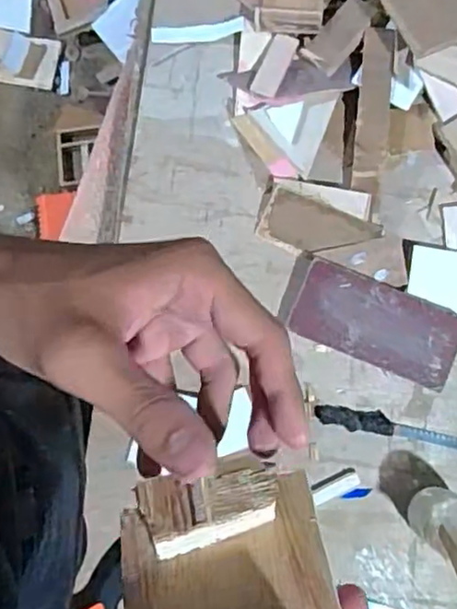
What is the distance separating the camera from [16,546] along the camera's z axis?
0.417 metres

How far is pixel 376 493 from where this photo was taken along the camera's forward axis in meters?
0.715

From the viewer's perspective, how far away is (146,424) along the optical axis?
22.2 centimetres

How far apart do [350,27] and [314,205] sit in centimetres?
21.9

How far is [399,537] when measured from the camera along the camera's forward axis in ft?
2.314

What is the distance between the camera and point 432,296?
2.390 feet

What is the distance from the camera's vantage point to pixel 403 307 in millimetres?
698

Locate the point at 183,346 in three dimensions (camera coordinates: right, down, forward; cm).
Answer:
(-1.9, 1.9, 29.8)

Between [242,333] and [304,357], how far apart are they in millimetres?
478

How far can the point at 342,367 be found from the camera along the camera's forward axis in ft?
2.394

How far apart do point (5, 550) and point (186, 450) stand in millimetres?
235

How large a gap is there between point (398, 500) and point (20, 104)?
4.222 ft

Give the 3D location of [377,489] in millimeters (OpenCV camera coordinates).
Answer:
(174, 213, 715)

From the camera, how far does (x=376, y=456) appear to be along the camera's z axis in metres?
0.721

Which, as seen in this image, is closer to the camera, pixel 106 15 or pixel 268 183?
pixel 268 183

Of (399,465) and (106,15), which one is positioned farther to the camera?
(106,15)

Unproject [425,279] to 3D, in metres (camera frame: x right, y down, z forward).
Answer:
(0.238, -0.030, 0.731)

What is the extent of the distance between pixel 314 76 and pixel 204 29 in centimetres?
15.7

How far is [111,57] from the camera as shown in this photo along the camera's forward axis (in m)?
1.494

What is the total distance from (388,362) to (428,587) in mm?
257
